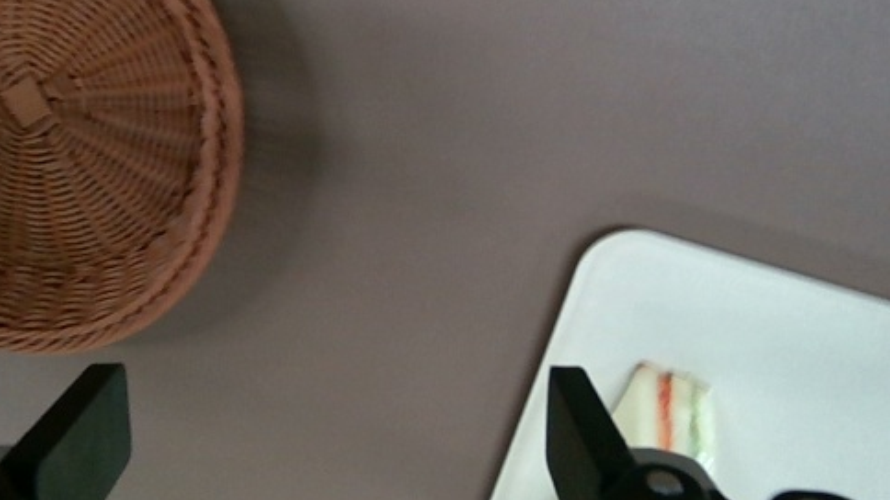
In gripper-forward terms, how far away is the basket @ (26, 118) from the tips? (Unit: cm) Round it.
28 cm

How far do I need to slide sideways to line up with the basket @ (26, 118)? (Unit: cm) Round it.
21 cm to the left

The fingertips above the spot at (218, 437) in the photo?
yes

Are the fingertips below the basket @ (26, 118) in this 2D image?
yes

